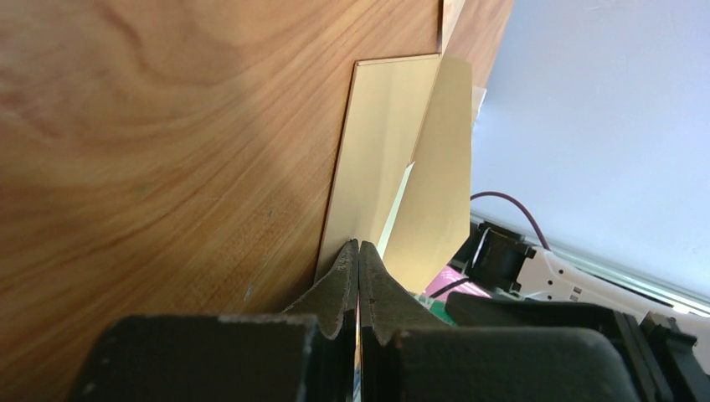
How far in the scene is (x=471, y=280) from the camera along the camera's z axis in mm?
503

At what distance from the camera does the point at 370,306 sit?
0.082m

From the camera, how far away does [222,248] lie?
6.8cm

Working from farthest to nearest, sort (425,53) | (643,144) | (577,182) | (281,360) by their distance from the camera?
(577,182), (643,144), (425,53), (281,360)

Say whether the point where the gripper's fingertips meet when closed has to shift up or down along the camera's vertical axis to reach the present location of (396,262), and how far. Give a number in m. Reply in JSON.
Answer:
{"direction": "down", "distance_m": 0.021}

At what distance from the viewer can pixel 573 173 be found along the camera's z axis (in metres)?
0.725

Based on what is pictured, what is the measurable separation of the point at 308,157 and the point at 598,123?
719 mm

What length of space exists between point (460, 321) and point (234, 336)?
0.577 feet

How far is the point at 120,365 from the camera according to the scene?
3.1 centimetres

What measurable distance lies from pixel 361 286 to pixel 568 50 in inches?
25.95

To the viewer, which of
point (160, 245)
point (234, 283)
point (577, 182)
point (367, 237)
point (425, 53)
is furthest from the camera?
point (577, 182)

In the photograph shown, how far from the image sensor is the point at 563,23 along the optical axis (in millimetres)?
570

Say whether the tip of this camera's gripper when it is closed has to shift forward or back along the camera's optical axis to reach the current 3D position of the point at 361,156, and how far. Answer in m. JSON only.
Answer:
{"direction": "back", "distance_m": 0.025}

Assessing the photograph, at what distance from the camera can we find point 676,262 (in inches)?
29.35

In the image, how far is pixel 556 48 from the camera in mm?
596

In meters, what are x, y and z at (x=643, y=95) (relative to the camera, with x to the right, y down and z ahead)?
(0.461, -0.179, 0.585)

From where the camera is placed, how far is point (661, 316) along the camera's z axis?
0.161 m

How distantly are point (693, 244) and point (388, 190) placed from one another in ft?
2.725

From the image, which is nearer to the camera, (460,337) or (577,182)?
(460,337)

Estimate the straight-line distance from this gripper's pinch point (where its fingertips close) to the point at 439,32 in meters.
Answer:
0.103

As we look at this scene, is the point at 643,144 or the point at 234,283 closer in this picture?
the point at 234,283

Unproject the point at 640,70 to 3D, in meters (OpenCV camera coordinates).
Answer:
(0.440, -0.211, 0.565)

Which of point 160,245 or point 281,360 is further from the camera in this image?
point 160,245

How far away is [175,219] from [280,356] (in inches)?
1.26

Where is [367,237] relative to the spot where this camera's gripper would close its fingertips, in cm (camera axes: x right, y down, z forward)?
(0.5, -0.1, 3.0)

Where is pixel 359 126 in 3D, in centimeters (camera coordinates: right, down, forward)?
(-0.1, -2.4, 11.2)

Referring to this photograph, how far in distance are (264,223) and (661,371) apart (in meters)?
0.175
